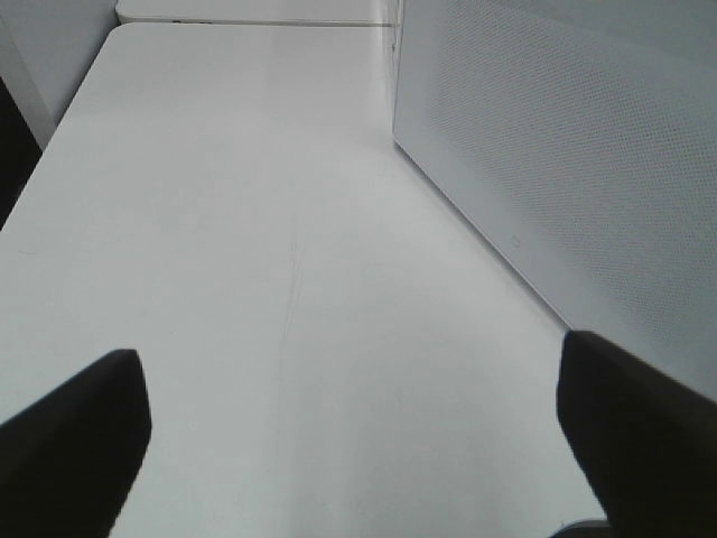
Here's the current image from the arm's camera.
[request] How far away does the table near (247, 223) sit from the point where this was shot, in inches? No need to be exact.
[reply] 19 in
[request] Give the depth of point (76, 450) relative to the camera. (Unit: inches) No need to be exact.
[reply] 4 in
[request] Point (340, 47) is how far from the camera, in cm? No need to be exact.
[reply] 68 cm
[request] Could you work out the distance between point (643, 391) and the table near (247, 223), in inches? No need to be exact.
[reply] 17 in
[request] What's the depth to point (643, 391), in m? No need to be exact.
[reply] 0.09 m
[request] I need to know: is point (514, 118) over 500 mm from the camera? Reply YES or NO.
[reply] NO
